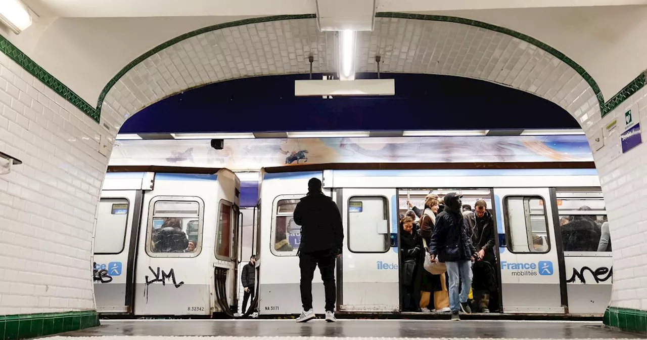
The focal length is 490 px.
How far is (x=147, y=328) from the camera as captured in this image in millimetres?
4547

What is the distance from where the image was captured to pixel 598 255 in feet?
21.8

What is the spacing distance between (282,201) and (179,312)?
2.09 m

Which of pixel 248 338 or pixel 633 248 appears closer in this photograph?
pixel 248 338

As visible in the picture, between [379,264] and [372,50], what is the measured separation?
9.65 ft

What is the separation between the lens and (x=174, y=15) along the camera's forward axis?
394 centimetres

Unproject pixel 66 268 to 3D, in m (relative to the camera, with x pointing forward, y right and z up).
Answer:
(4.02, -2.13, -0.82)

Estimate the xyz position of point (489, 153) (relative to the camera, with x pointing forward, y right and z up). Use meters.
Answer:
(8.48, 2.90, 0.29)

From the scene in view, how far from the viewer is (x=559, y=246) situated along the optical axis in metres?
6.68

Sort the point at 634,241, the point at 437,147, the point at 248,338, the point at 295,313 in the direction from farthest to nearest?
the point at 437,147
the point at 295,313
the point at 634,241
the point at 248,338

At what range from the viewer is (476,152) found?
850 centimetres

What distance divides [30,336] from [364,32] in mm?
3853

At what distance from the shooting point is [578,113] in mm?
4805

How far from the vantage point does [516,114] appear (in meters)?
6.69

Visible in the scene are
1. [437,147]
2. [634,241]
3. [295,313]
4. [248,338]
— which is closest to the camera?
[248,338]

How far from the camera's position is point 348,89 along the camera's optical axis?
4805 mm

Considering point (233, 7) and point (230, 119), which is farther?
point (230, 119)

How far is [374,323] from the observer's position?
5.32m

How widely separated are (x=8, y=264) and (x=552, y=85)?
4972 mm

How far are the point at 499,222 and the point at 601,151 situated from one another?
99.8 inches

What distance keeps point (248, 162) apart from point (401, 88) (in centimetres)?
324

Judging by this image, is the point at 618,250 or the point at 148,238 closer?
the point at 618,250

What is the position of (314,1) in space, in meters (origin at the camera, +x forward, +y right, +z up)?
(3.58, -0.07, 1.24)
